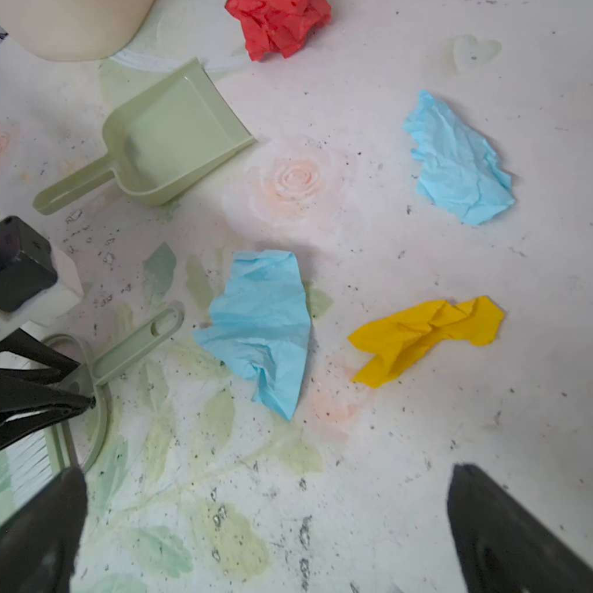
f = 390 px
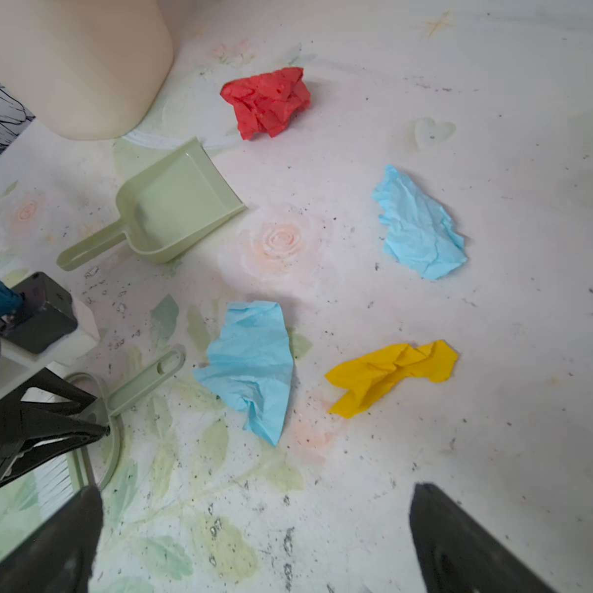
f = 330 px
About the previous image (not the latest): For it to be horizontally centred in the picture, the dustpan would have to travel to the right.
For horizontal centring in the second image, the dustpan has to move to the right.
